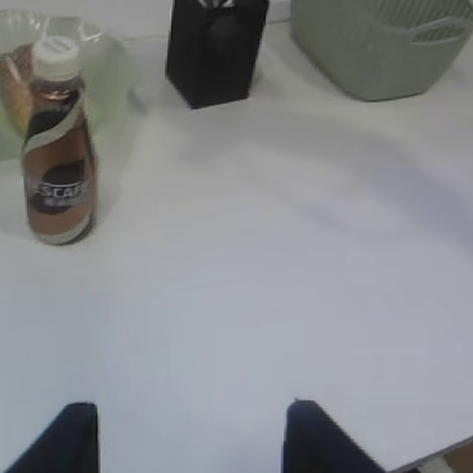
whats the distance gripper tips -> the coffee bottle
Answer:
Close to 15 inches.
